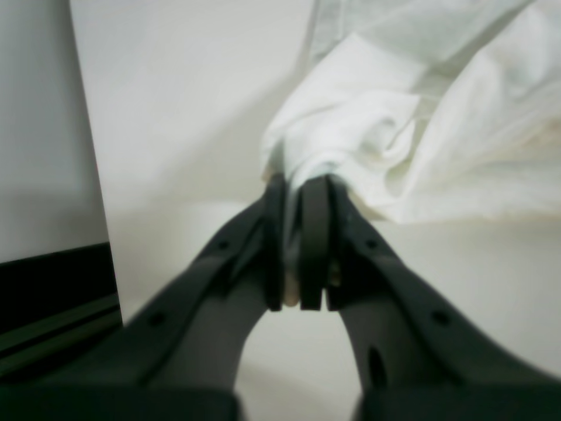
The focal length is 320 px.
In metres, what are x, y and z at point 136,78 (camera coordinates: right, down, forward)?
(-0.128, -0.118, 0.293)

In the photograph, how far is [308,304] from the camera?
0.098m

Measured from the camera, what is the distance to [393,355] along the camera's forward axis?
6.8 cm

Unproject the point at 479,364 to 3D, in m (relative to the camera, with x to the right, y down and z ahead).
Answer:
(0.033, 0.026, 0.050)

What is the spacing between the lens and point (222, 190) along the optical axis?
0.261 meters

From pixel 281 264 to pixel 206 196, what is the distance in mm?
186

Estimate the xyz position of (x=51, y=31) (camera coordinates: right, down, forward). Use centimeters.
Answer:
(-30.6, -23.9, 44.4)

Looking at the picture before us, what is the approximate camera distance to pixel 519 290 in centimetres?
17.0

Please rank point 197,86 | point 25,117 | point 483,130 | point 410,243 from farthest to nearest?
point 25,117 → point 197,86 → point 410,243 → point 483,130

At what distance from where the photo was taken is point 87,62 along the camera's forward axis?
0.318 m

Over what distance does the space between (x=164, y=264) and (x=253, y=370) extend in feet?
0.405

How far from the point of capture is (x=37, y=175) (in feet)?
1.466

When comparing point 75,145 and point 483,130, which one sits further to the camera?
point 75,145

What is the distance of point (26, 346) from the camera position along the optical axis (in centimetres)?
74.2

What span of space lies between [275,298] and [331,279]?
0.060 feet

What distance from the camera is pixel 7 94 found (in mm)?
418

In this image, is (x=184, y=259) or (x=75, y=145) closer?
(x=184, y=259)

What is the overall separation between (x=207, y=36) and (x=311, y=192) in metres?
0.208

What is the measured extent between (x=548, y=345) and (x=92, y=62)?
421 mm

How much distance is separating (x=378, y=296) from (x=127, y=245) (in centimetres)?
30.0

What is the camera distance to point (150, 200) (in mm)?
299

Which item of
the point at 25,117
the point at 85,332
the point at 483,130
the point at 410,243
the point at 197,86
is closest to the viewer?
the point at 483,130
